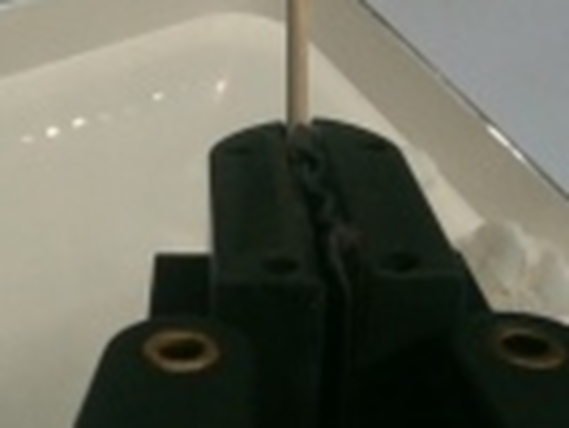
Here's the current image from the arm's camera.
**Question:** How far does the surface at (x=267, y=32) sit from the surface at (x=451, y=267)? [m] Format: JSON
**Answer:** {"value_m": 0.188}

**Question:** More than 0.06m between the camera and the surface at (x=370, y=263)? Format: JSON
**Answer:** {"value": true}

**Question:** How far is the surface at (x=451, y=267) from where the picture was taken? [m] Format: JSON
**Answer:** {"value_m": 0.081}

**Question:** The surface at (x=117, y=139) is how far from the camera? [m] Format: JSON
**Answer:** {"value_m": 0.223}

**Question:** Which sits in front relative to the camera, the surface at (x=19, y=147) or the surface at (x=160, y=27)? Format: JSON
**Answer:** {"value": "surface at (x=19, y=147)"}

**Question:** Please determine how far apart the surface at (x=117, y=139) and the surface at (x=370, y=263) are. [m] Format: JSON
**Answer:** {"value_m": 0.153}

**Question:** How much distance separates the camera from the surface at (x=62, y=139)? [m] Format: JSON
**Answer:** {"value_m": 0.219}

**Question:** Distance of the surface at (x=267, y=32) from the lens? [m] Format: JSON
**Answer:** {"value_m": 0.260}

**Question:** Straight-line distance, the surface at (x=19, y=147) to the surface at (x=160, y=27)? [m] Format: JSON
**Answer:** {"value_m": 0.057}

